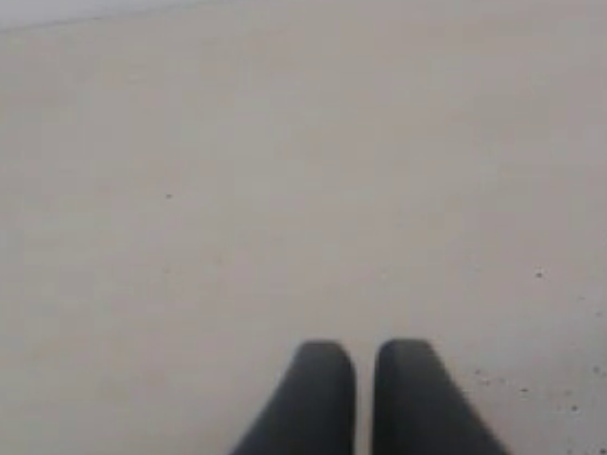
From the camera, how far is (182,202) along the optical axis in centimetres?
49.6

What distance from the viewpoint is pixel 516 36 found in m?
0.61

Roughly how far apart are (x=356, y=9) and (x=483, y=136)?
0.17 metres

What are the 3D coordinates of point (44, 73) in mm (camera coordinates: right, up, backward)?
(-146, 88, -618)

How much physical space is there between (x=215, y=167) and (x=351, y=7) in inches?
7.38

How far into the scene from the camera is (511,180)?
1.597ft

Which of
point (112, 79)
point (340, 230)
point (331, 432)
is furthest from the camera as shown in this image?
point (112, 79)

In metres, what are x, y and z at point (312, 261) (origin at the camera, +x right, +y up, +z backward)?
(0.004, -0.014, -0.450)

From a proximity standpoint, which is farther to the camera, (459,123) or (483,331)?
(459,123)

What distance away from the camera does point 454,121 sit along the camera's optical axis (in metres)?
0.54

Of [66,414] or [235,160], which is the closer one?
[66,414]

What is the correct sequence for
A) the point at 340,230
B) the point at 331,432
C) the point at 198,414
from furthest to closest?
the point at 340,230, the point at 198,414, the point at 331,432

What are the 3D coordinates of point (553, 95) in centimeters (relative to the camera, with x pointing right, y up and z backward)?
(12.9, 6.8, -54.7)

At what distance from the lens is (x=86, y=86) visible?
1.972ft

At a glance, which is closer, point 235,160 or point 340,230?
point 340,230

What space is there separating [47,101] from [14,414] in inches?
9.36

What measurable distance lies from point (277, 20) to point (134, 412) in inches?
12.80

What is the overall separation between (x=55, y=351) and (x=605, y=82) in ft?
1.01

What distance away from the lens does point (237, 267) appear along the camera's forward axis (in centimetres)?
45.1

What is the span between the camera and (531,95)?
0.55 m

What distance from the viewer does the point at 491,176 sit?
0.49 metres

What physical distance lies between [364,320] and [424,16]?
0.916 ft

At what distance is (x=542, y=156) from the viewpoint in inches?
19.66
